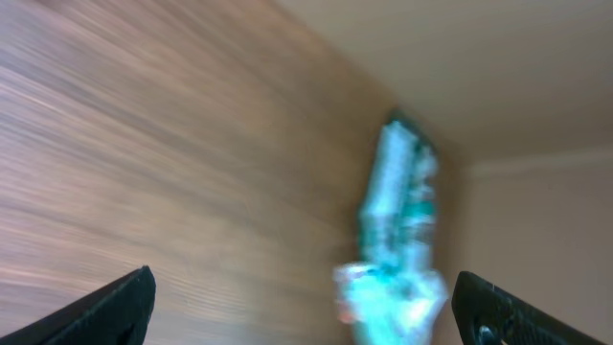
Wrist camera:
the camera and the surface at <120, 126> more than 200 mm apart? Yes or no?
Yes.

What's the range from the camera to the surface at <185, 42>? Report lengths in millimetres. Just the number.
341

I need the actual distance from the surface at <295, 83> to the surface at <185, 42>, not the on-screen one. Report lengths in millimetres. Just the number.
148

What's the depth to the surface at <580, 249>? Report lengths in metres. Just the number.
0.479

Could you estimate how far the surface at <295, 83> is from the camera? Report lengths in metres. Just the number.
0.426

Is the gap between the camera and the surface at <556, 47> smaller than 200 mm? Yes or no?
No.

